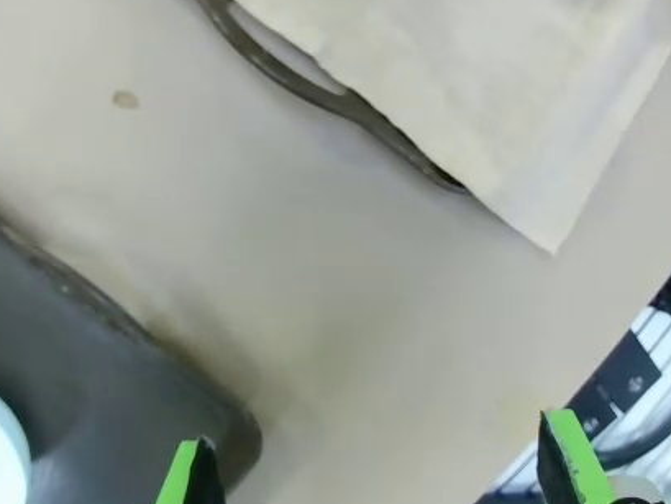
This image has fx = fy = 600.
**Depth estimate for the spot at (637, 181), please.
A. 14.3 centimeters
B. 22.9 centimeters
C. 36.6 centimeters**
C

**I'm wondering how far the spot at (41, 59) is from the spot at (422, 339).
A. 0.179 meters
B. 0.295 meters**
B

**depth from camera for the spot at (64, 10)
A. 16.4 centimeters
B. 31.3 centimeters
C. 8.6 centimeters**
B

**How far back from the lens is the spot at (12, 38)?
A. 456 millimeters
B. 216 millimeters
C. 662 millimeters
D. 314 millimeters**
D

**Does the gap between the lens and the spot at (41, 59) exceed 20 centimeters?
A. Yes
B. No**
A

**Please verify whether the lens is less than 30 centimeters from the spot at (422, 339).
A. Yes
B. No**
B

